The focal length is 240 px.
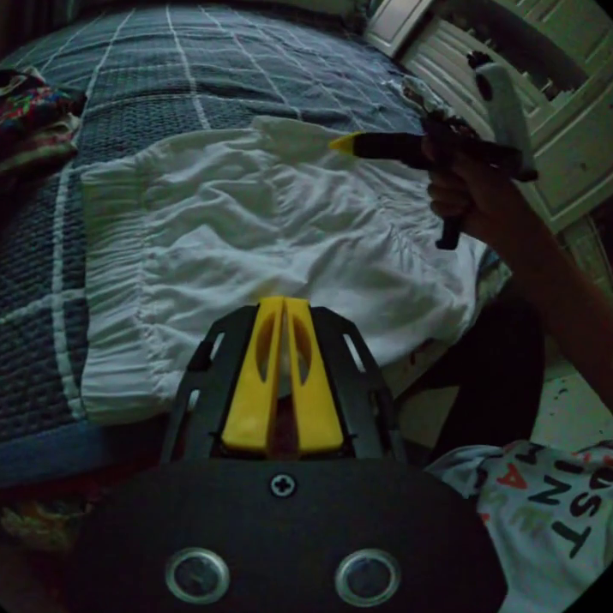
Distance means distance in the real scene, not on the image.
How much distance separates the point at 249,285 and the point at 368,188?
1.086 feet

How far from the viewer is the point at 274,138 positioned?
0.298 meters

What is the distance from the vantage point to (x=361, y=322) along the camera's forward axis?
0.889ft

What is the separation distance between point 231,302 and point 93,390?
0.132 metres

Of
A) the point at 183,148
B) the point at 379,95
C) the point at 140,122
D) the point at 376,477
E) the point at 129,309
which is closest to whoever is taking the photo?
the point at 376,477

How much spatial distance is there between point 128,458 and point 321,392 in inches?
7.74

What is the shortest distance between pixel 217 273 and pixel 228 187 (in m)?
0.113

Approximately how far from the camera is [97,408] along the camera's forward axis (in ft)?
0.412

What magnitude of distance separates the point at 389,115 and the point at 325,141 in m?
0.637

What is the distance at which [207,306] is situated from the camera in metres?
0.184

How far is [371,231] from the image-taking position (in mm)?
350

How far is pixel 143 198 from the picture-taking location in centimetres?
19.5

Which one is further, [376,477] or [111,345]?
[111,345]

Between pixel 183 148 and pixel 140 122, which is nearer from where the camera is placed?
pixel 183 148

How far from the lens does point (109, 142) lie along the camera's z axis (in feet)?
0.751

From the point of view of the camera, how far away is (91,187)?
0.504ft

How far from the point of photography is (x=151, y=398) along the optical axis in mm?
140

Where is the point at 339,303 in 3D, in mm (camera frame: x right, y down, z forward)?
(38, -3, 271)

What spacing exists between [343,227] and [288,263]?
0.107 meters

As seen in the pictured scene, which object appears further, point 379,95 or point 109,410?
point 379,95

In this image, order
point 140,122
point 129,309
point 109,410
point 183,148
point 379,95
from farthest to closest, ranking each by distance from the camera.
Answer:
point 379,95 > point 140,122 > point 183,148 > point 129,309 > point 109,410

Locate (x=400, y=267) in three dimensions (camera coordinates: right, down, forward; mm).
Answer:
(144, -59, 351)

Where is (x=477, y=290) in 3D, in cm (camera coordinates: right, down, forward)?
(44.8, -4.0, 54.6)
